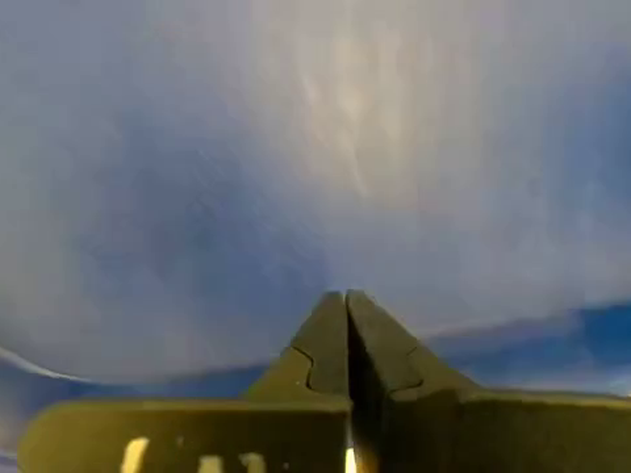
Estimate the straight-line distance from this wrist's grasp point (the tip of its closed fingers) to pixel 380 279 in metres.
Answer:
0.028

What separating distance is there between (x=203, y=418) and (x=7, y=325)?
0.116 meters

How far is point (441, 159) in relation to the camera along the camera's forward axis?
13.1 centimetres

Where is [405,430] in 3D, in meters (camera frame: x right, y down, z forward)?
(0.012, 0.026, 0.058)

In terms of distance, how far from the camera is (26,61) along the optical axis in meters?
0.109

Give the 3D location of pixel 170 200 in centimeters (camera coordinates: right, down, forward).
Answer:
(-4.2, -1.0, 11.9)

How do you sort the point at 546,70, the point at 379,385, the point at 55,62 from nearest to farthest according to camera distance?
the point at 379,385
the point at 55,62
the point at 546,70

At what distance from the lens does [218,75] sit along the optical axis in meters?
0.117

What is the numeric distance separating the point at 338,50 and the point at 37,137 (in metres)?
0.087

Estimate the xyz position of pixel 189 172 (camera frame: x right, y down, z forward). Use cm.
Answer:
(-3.6, -1.8, 11.9)

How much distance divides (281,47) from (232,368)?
9.6cm

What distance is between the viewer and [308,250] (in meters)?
0.128

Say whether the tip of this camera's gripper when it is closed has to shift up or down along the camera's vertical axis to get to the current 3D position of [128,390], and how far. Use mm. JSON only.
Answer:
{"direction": "down", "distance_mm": 27}

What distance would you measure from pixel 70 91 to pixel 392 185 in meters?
0.095

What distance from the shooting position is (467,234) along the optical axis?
5.33 inches

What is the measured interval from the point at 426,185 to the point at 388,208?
1.4 cm

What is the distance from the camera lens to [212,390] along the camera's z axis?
0.128 meters

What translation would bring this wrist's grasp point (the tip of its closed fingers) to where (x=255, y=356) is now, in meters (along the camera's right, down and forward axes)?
(-0.024, 0.018, 0.020)

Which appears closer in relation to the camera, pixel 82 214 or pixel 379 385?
pixel 379 385

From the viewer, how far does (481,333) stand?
0.140 metres

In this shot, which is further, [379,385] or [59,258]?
[59,258]

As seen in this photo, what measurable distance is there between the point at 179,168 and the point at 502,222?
0.101 metres

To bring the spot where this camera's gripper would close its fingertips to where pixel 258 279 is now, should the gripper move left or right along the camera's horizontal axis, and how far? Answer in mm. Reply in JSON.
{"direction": "left", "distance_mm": 23}

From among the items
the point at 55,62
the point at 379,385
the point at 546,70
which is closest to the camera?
the point at 379,385

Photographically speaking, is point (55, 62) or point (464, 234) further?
point (464, 234)

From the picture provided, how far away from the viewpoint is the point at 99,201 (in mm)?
116

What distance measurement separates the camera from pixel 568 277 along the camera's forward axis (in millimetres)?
143
